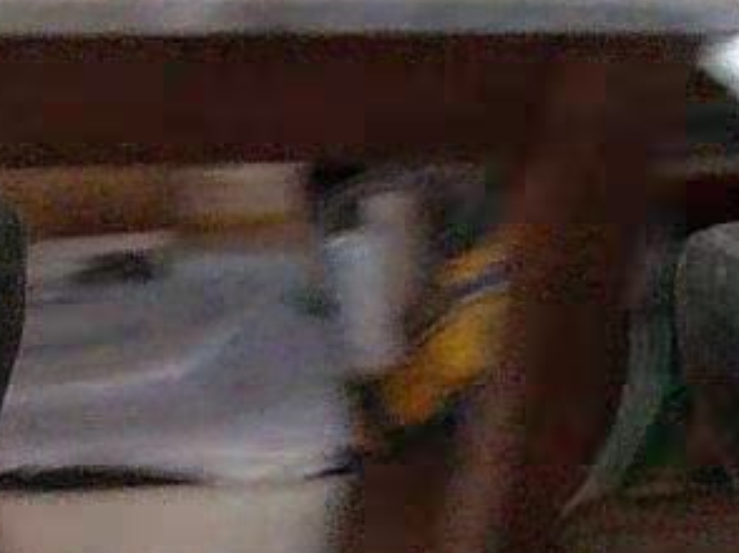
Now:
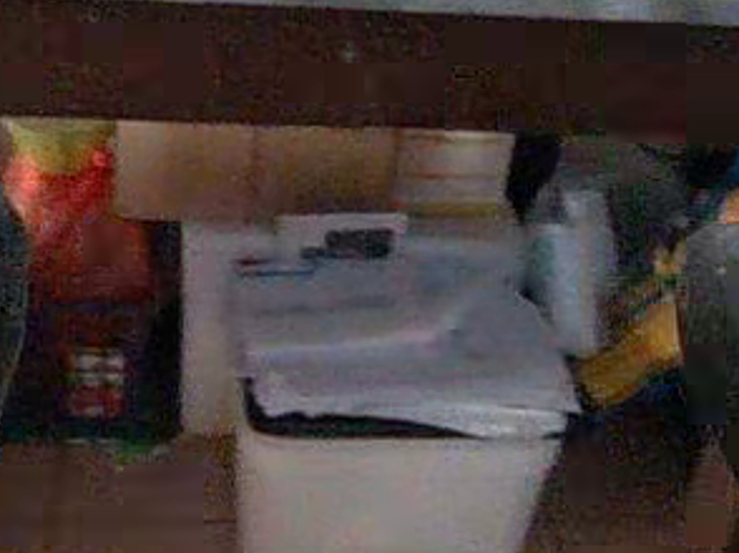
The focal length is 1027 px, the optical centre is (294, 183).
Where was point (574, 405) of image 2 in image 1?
[349, 436]
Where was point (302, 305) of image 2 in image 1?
[55, 340]
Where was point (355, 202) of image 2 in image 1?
[119, 221]
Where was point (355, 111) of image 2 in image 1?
out of view
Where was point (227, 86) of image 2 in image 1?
out of view
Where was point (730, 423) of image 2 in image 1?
on the gripper
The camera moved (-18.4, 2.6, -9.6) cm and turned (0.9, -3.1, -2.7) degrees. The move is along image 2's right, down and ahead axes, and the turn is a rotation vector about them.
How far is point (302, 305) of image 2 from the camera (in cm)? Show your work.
In image 1: (55, 340)
Lens distortion: small
With the camera's turn undone = (55, 340) rotated by (-0.9, 3.1, 2.7) degrees = (105, 345)
Parallax in x = 105 − 302 = -197 px
Pixels from centre = 105 − 294 = -189 px
Depth = (focal length × move right − pixels from centre × move ahead) / parallax = (1027 × (-18.4) − (-189) × (-9.6)) / (-197) = (-18896.8 − 1814.4) / (-197) = -20711.2 / (-197) = 105.1 cm
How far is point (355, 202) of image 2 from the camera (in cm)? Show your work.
In image 1: (119, 221)
Lens distortion: small
With the camera's turn undone = (119, 221) rotated by (-0.9, 3.1, 2.7) degrees = (174, 230)
Parallax in x = 174 − 355 = -181 px
Pixels from centre = 174 − 294 = -120 px
Depth = (focal length × move right − pixels from centre × move ahead) / parallax = (1027 × (-18.4) − (-120) × (-9.6)) / (-181) = (-18896.8 − 1152) / (-181) = -20048.8 / (-181) = 110.8 cm
